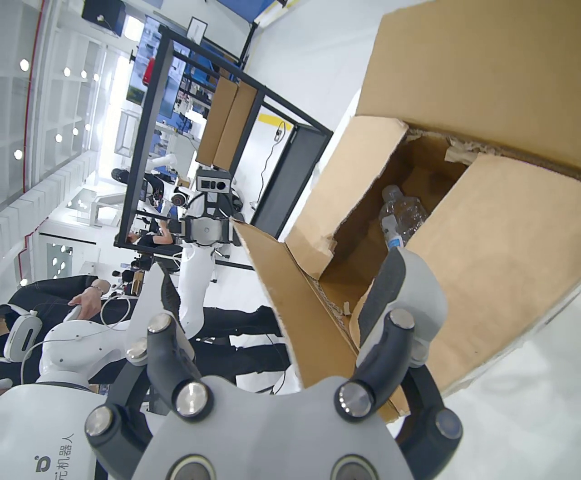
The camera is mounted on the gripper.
Find the depth of the box at (453,67). Measure in cm. Digits only.
Answer: 19
Find the depth of the spot at pixel (348,114). Measure in cm. Digits only.
Answer: 57
Find the depth of the spot at pixel (499,203). Measure in cm. Digits only.
Answer: 16
